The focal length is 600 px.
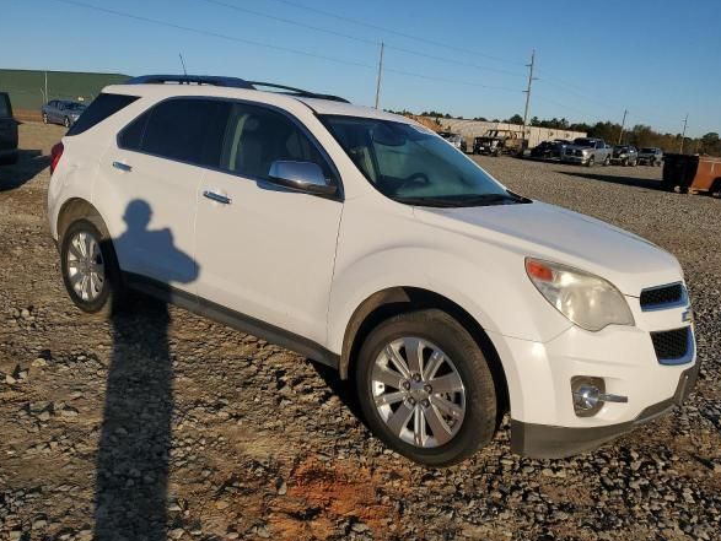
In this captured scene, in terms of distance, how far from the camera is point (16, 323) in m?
4.65

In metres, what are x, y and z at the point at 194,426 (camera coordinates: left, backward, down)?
(0.92, -3.36, 0.87)

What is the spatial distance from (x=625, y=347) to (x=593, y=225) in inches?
43.3

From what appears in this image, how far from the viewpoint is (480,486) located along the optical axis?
3.05 metres

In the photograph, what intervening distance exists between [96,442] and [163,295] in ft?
4.35

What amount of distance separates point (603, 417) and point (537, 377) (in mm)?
384

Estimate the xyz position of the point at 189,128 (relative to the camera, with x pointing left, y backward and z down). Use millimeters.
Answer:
(1172, -4152, -979)

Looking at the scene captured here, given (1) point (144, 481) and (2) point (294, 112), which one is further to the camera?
(2) point (294, 112)

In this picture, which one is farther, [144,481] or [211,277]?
[211,277]

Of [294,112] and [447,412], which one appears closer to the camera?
[447,412]

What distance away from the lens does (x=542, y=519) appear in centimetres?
282

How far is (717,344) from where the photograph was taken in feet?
17.7

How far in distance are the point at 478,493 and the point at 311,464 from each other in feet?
2.80

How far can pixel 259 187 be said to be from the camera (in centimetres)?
362

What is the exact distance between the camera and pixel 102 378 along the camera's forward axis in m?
3.84

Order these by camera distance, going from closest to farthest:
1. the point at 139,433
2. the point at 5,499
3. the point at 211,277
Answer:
1. the point at 5,499
2. the point at 139,433
3. the point at 211,277

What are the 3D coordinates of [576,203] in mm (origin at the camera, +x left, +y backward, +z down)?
(-5918, -16463, -1850)

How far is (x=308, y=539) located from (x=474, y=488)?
927 mm

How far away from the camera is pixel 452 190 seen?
3724 millimetres

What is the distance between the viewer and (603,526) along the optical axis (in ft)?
9.16

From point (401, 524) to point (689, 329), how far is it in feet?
5.86

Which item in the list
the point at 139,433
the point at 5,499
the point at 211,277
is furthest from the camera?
the point at 211,277

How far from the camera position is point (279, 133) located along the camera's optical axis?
374 cm
